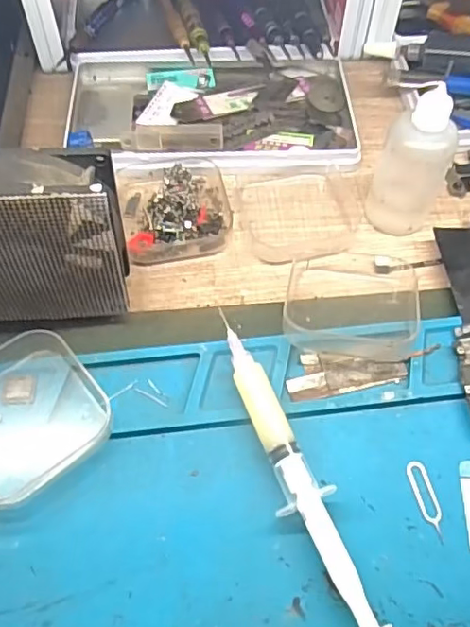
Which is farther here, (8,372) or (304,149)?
(304,149)

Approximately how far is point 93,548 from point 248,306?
132mm

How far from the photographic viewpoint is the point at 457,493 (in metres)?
0.240

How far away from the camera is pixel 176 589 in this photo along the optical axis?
0.718ft

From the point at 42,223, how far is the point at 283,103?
210mm

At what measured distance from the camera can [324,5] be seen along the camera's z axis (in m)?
0.405

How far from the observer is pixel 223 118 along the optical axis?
360 mm

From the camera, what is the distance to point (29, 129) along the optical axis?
355 mm

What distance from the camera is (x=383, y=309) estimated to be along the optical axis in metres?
0.289

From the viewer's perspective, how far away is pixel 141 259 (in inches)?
12.01

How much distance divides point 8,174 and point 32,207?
16 mm

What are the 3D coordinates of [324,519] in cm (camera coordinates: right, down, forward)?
(3.5, 8.0, 22.2)

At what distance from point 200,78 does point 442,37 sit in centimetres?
16.9

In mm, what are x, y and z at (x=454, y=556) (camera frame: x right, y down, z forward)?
(86, 96, 226)

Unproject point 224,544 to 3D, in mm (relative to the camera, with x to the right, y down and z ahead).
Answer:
(-4, 92, 228)

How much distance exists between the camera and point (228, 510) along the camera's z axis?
23.6 cm

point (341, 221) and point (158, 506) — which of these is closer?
point (158, 506)

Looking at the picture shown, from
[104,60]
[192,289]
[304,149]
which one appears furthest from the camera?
[104,60]

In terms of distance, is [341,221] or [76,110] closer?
[341,221]

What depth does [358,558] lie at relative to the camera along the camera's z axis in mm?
227

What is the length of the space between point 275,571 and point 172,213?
181 mm

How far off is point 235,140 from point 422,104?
12.2cm

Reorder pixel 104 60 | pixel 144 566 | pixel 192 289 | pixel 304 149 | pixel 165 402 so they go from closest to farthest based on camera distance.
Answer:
pixel 144 566
pixel 165 402
pixel 192 289
pixel 304 149
pixel 104 60
